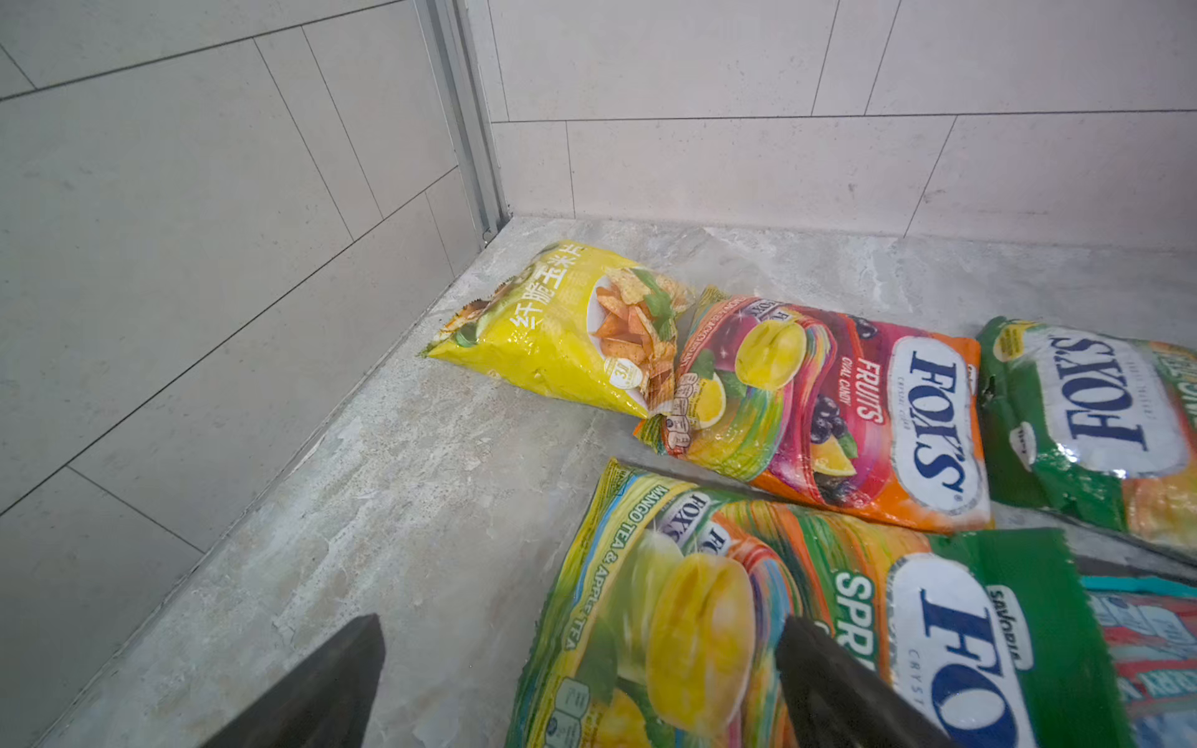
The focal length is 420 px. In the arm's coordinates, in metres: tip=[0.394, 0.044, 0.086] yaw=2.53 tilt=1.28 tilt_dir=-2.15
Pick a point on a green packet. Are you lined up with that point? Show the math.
Green packet: pixel (777, 583)
Spot straight below the gripper: (597, 692)
Offset right in the picture ≈ 0.061 m
Offset up in the picture ≈ 0.026 m
Picture right, in the arm's axes = (cos(yaw), sin(yaw)) = (cos(2.53), sin(2.53)) = (-0.819, 0.574)
Picture up, in the arm's axes = (-sin(yaw), cos(yaw)) = (-0.574, -0.819)
Move = offset right × picture right + offset up × picture up = 0.061 × (-0.819, 0.574) + 0.026 × (-0.574, -0.819) = (-0.065, 0.014) m
New position = tip + move = (0.394, 0.044) + (-0.065, 0.014) = (0.329, 0.058) m
Length of the move = √((-0.065)² + 0.014²) = 0.066 m
Lined up (within 0.02 m)? 0.066 ≥ 0.02, so no
